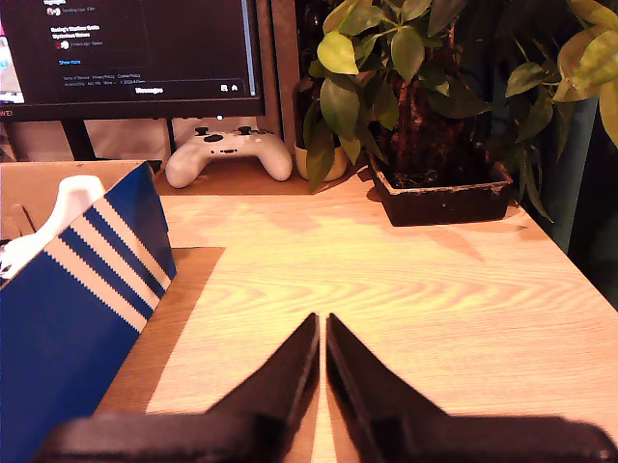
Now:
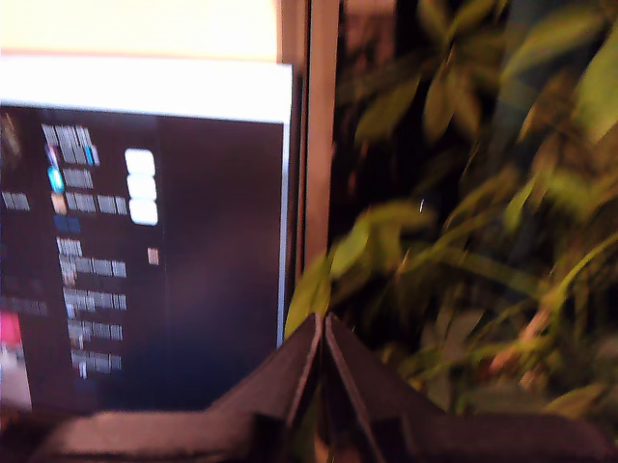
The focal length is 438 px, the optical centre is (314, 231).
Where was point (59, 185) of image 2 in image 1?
out of view
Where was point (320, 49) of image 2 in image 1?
out of view
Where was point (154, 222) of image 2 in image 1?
out of view
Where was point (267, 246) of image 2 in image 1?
out of view
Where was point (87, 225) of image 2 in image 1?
out of view
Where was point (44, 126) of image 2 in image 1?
out of view
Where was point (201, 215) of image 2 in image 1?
out of view
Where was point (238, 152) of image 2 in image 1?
out of view
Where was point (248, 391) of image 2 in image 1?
on the gripper
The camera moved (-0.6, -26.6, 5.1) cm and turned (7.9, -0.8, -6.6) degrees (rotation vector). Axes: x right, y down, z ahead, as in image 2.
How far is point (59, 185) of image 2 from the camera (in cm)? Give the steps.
Match in image 1: out of view, so can't triangulate
Depth ≈ 34.5 cm
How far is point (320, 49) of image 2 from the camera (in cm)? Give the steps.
Match in image 1: out of view, so can't triangulate
Depth ≈ 31.0 cm
